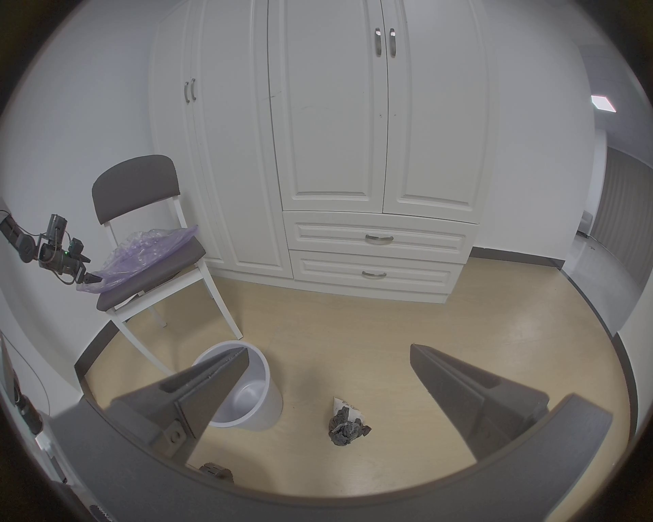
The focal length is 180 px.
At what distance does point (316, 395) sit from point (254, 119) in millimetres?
1002

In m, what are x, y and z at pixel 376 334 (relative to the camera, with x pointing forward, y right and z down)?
(0.698, 0.209, 0.307)

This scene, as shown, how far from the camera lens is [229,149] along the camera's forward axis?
0.59 m

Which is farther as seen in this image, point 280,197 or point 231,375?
point 280,197

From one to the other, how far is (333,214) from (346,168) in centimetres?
17.8

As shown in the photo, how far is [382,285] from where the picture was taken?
2.655 ft

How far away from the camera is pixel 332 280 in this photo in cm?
86.0

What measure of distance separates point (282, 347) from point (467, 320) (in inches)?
34.21

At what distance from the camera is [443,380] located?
0.193 ft

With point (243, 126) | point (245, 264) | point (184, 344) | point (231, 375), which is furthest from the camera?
point (245, 264)

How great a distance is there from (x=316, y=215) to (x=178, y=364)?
0.88m

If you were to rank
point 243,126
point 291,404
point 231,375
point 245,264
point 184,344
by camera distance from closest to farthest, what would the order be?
1. point 231,375
2. point 291,404
3. point 243,126
4. point 184,344
5. point 245,264

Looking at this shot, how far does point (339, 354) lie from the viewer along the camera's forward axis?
0.63 metres

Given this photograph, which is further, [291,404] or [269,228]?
[269,228]

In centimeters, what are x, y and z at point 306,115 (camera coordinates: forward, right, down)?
(48.6, -6.7, -49.1)

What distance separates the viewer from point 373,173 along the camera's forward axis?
556mm

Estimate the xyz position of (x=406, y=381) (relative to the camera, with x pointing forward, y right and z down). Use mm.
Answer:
(516, 283, 424)

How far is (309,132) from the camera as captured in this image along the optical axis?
517 mm

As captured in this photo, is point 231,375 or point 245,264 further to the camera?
point 245,264

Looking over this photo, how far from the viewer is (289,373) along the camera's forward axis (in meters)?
0.57

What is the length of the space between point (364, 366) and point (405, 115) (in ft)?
2.85

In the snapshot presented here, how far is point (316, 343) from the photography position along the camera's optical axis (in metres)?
0.68

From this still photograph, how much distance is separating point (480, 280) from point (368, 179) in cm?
101.8
